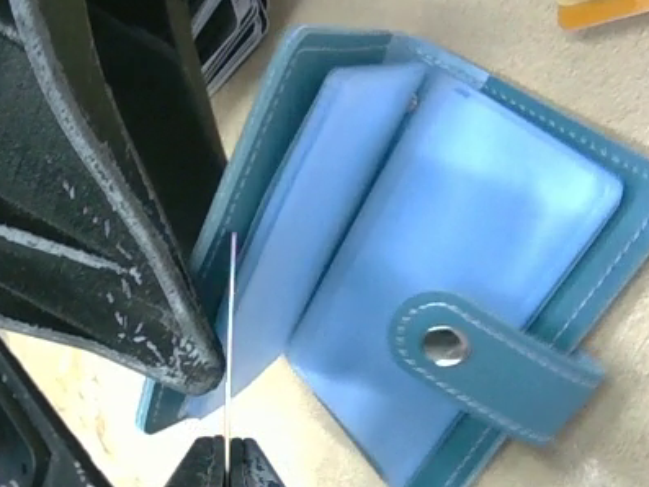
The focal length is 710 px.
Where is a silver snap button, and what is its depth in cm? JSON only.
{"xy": [443, 340], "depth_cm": 15.7}
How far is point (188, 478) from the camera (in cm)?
11.3
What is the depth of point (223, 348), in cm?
15.8
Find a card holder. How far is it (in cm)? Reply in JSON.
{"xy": [448, 226], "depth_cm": 16.6}
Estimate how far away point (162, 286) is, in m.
0.14
